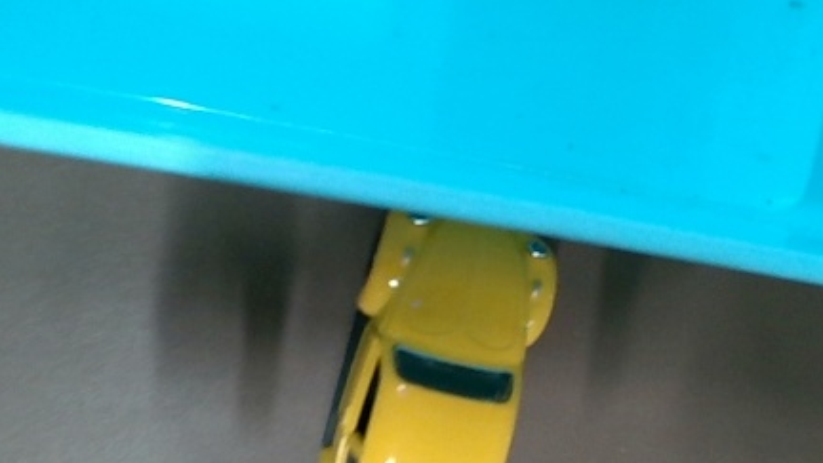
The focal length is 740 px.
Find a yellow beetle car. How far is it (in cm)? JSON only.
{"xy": [458, 294], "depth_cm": 17.8}
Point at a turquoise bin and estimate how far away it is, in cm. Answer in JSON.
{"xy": [730, 40], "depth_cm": 20.7}
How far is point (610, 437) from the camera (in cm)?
21.9
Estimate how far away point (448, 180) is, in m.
0.134
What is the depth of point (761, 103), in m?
0.212
